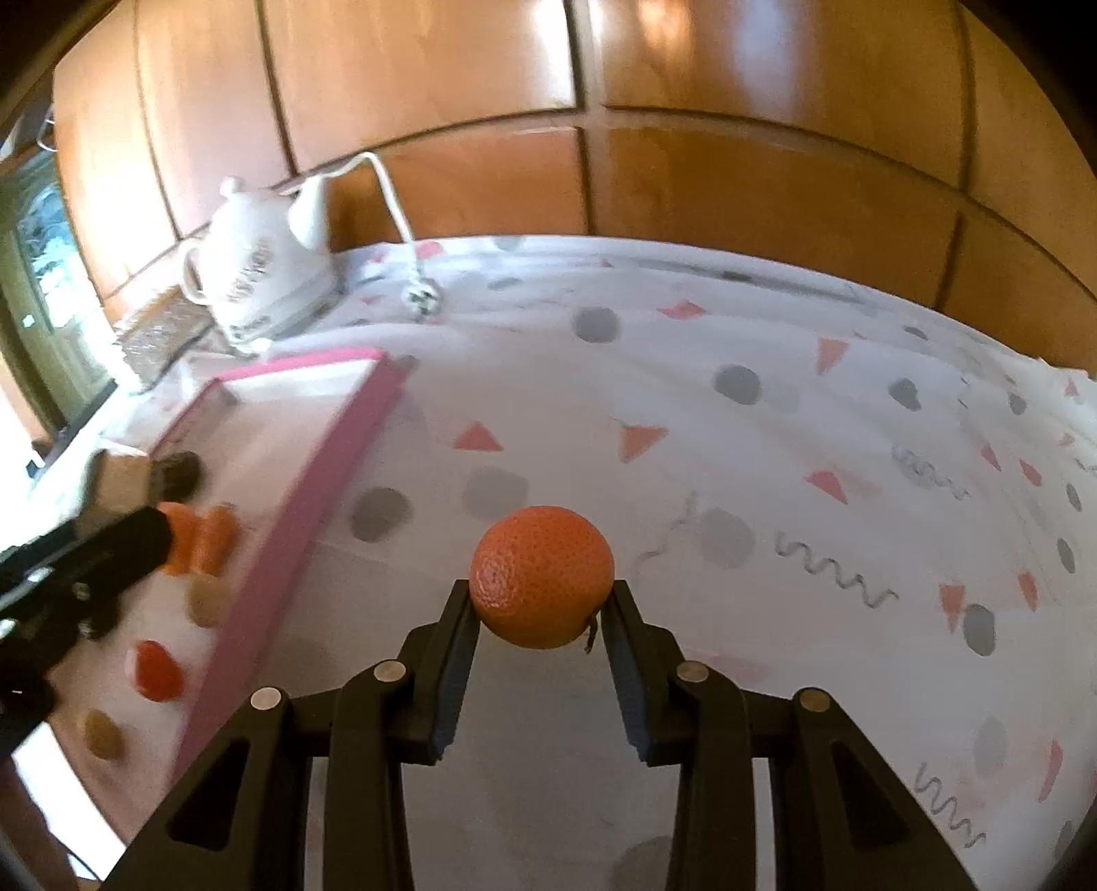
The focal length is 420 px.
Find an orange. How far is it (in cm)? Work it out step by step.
Pixel: (542, 567)
Opposite edges: (497, 635), (580, 516)
Size in the image = sqrt((580 - 497)^2 + (635 - 516)^2) = 145 px
Real size: about 3.7 cm
Distance = focal length * real size / size in the image = 420 * 3.7 / 145 = 10.7 cm
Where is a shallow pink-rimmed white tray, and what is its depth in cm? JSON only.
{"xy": [280, 434], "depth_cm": 23.9}
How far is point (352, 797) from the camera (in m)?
0.044
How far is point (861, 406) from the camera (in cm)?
20.9
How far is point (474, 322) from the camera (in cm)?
28.3
